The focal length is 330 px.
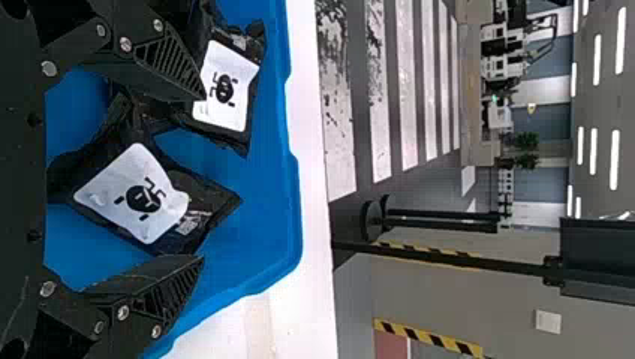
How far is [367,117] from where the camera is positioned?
2.518 meters

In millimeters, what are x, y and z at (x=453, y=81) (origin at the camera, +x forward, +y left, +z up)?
(5404, -2263, 1626)

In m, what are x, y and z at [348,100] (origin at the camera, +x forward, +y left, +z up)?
(2.240, -0.209, 0.536)

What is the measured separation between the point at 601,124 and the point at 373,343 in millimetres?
8227

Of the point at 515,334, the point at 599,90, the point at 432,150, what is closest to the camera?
the point at 515,334

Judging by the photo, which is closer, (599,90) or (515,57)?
(599,90)

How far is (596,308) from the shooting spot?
183.4 centimetres

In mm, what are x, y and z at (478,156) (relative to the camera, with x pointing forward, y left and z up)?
(6387, -3178, 436)

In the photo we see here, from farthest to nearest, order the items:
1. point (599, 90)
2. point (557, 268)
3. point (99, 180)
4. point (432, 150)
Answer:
point (599, 90), point (432, 150), point (557, 268), point (99, 180)

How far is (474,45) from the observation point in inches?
264.81

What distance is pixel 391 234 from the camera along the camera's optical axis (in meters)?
2.712

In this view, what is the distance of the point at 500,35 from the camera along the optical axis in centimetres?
778.5

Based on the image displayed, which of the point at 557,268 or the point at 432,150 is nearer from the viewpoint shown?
the point at 557,268

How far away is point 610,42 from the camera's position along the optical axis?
6.784m

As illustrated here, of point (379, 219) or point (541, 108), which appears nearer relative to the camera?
point (379, 219)

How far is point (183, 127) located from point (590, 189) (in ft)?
35.200

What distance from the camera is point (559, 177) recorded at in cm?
1151.5

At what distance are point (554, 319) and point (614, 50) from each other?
741.5cm

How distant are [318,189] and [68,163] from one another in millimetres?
351

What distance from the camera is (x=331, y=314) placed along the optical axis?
56.0cm

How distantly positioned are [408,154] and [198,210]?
3297mm

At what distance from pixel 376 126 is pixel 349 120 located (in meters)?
0.493

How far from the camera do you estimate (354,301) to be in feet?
7.657
